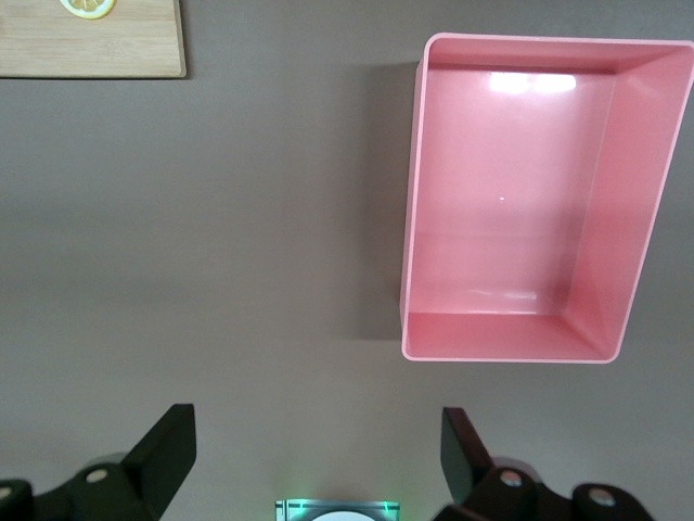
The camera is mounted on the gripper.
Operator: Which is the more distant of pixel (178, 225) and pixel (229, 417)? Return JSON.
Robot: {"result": "pixel (229, 417)"}
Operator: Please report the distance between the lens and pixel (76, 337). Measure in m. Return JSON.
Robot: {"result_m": 0.556}
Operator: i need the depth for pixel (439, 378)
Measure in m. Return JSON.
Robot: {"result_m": 0.584}
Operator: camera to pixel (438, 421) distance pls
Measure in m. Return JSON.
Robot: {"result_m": 0.607}
